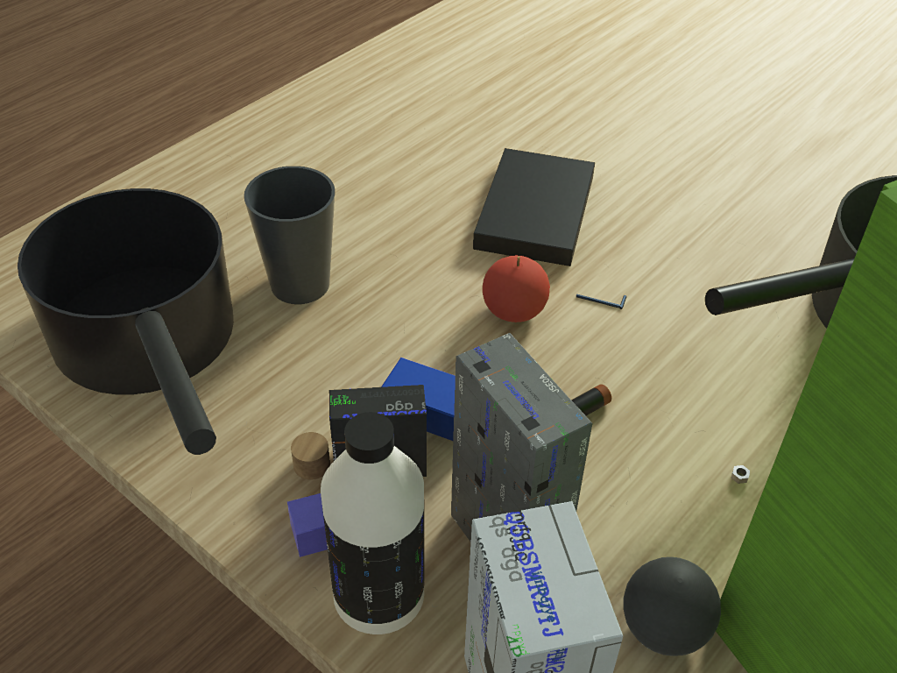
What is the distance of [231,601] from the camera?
1.608 m

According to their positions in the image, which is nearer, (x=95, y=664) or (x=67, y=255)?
(x=67, y=255)

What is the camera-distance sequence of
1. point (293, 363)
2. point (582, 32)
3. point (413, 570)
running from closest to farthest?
1. point (413, 570)
2. point (293, 363)
3. point (582, 32)

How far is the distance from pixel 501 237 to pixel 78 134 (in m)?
1.803

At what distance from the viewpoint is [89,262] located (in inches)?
37.91

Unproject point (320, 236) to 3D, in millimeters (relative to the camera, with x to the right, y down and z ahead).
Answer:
(-114, -89, 913)

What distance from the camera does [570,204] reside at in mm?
1047

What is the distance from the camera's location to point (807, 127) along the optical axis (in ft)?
3.910

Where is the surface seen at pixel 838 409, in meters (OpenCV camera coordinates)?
(0.205, 0.038, 0.539)

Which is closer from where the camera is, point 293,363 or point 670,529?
point 670,529

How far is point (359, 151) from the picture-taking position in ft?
3.754

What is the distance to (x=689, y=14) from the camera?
4.517 feet

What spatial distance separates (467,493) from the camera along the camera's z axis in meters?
0.753

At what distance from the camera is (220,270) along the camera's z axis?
0.881 m

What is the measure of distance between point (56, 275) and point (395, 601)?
0.459 metres

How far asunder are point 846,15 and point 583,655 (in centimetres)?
112.4

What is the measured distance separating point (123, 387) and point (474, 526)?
0.412 metres

